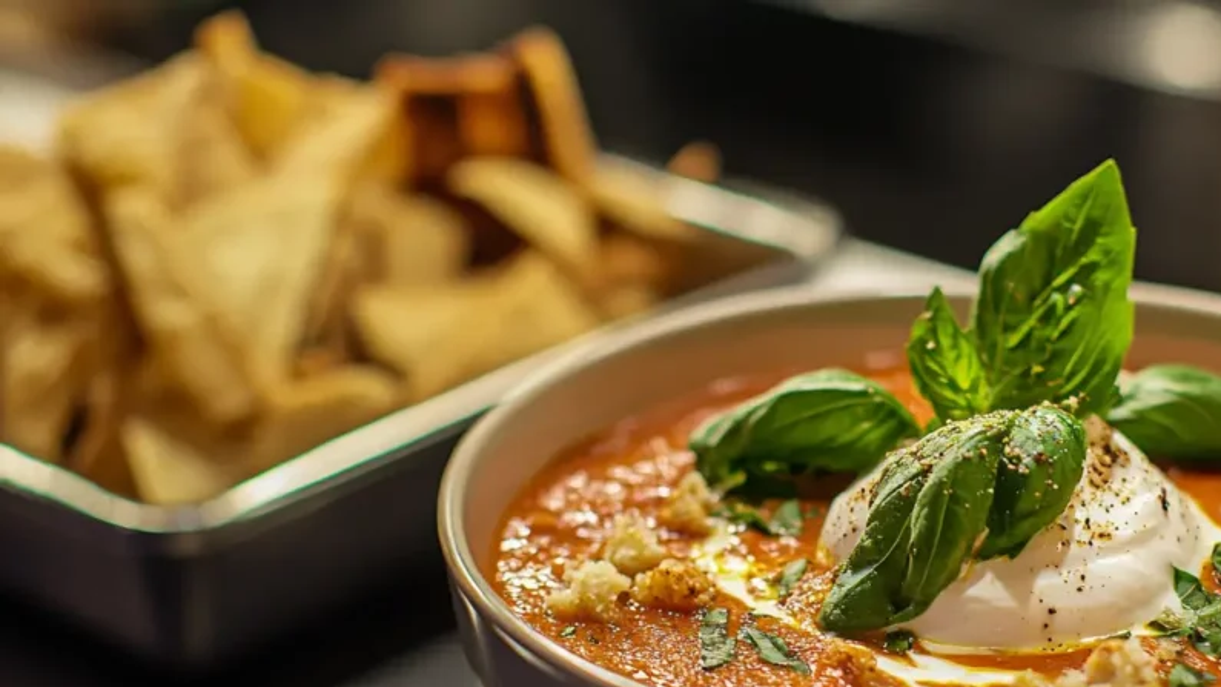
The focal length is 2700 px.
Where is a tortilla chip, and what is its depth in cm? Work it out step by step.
Pixel: (178, 308)
Endpoints: (122, 189), (234, 420)
Size in the image = √((234 - 122)² + (420 - 189)²) = 257 px
Real size ≈ 5.3 cm
Depth = focal length × real size / size in the image = 2700 × 5.3 / 257 = 55.7 cm
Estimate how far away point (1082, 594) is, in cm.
38.1
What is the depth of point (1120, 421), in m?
0.421
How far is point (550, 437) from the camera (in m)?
0.441
